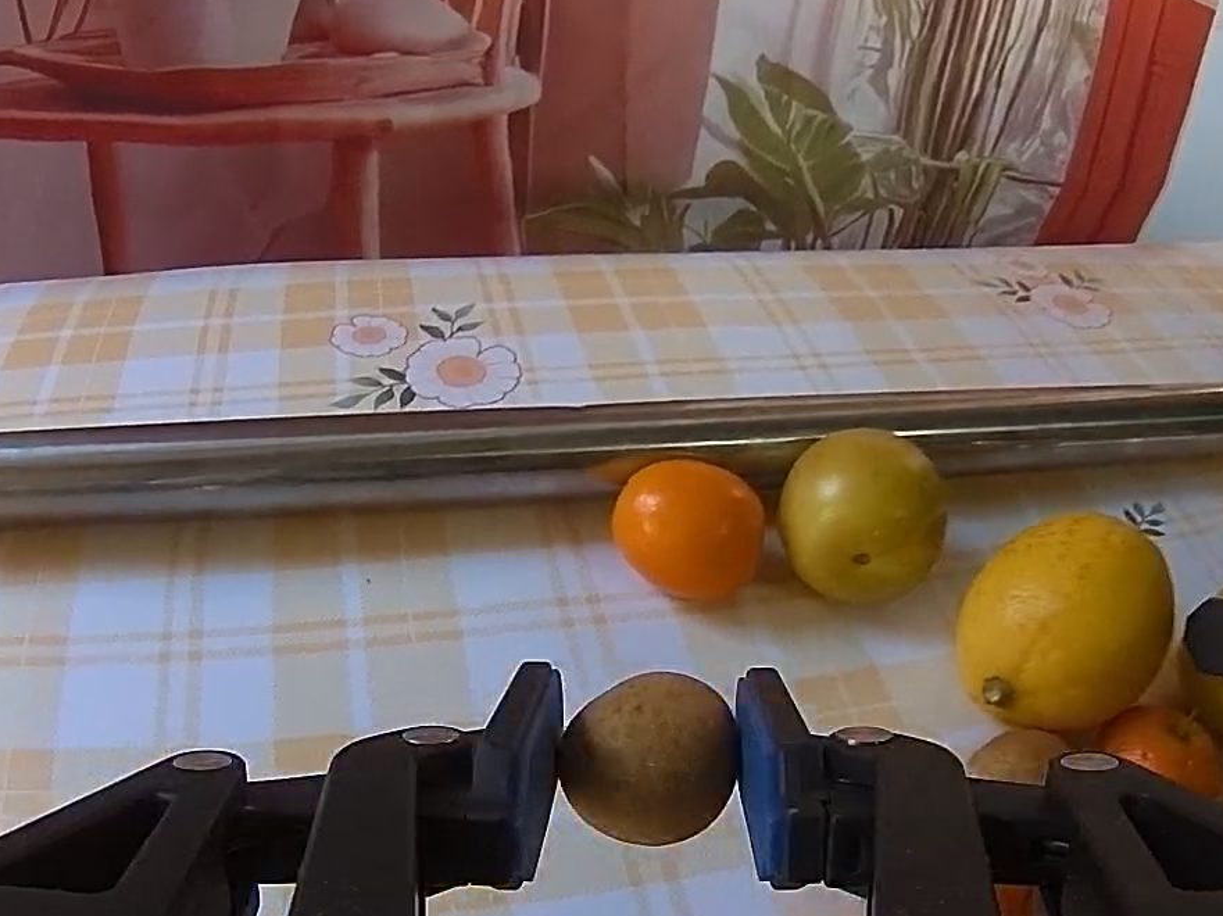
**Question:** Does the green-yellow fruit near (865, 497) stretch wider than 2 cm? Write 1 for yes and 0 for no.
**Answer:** 1

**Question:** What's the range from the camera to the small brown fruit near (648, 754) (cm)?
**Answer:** 13.1

